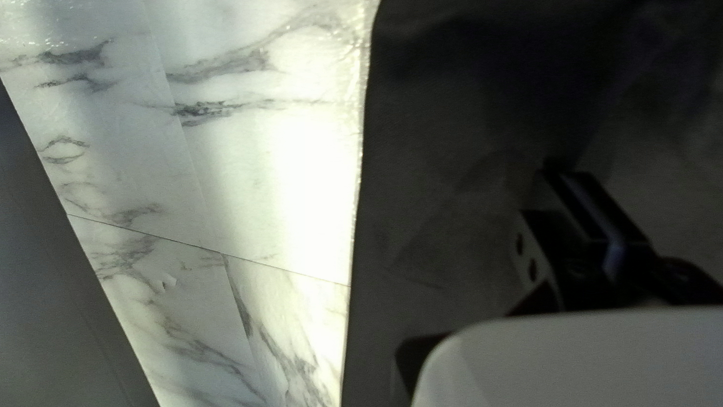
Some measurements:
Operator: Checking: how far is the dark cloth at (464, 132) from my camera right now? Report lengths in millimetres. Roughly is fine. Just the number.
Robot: 200
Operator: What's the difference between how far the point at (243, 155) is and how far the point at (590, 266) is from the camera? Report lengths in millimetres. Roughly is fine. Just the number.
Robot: 154
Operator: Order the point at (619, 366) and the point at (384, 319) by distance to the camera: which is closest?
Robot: point at (619, 366)
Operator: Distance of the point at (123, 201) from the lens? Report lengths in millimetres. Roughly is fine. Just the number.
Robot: 345
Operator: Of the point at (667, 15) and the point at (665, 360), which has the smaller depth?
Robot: point at (665, 360)
